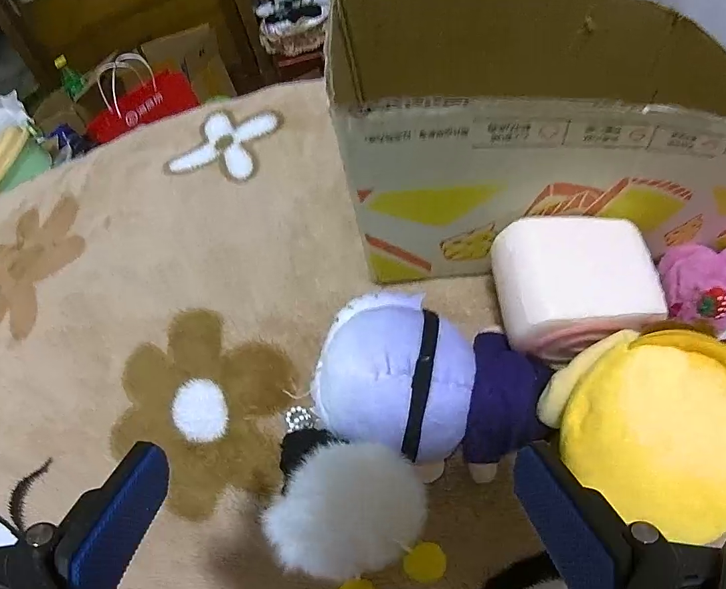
How much distance separates the camera from the spot at pixel <96, 313>? Answer: approximately 24.1 cm
I need to know: is the spot at pixel <636, 293> nearer the camera than the spot at pixel <189, 204> is? Reply YES or NO. Answer: YES
How far back from the lens is the spot at pixel <579, 156>? Answer: approximately 13.7 cm
From this vantage point, how far off is the spot at pixel <77, 541>? Answer: approximately 5.4 cm
